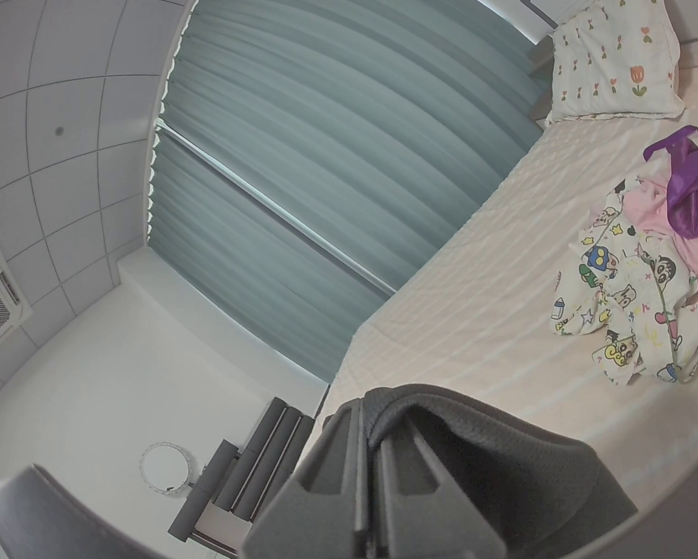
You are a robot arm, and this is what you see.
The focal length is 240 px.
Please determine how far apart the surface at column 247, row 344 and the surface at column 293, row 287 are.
About 1.04 m.
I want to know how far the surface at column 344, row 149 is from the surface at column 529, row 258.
About 1.24 m.
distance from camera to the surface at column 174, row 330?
About 2.29 m.
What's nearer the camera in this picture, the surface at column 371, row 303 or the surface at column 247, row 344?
The surface at column 371, row 303.
